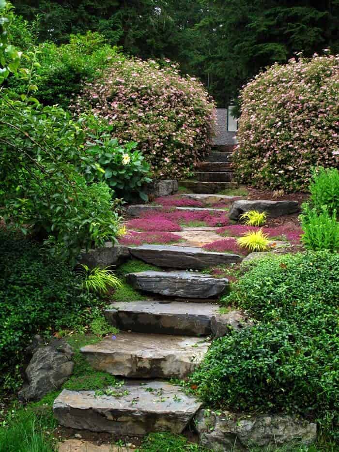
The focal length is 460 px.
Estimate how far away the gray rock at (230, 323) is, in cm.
379.3
